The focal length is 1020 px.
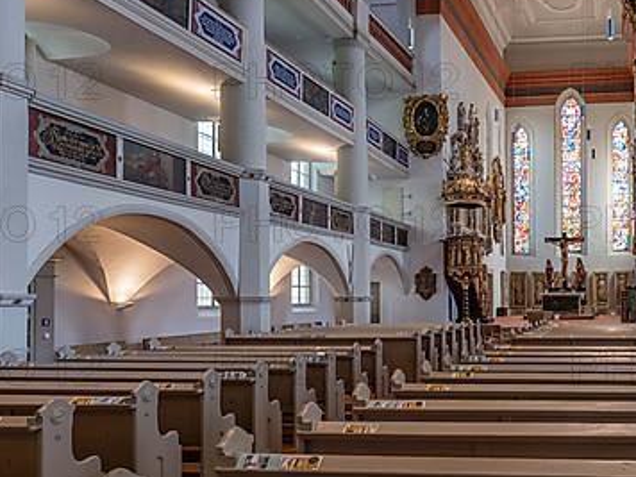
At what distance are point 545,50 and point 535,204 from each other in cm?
515

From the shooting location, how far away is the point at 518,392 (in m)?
5.93

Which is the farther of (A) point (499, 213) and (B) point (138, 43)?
(A) point (499, 213)

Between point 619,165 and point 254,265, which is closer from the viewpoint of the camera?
point 254,265

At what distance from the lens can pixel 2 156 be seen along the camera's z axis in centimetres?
872

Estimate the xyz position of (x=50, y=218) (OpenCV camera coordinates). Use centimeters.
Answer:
(-247, -19, 970)

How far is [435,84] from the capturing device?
933 inches

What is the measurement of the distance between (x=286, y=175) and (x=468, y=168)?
440 cm

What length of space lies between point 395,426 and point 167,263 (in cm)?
1336

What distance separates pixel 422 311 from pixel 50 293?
34.6 feet

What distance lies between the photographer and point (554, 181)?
109 ft

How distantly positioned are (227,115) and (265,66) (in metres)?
1.02

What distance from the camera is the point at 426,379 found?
22.9 feet

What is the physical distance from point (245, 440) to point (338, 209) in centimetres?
1525

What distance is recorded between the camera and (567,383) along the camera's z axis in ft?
21.5

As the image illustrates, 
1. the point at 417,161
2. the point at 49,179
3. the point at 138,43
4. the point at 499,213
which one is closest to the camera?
the point at 49,179

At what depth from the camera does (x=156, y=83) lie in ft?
50.2

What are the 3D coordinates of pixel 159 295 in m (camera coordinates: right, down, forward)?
(-2.77, 0.99, 18.35)

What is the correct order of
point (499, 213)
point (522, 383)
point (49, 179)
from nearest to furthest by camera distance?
point (522, 383) → point (49, 179) → point (499, 213)

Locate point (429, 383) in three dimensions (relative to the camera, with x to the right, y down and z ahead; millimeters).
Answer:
(735, 949, 6767)

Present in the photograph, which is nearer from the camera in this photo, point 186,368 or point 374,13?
point 186,368

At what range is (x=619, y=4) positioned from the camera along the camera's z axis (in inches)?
1176

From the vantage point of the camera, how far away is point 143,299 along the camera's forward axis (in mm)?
17991
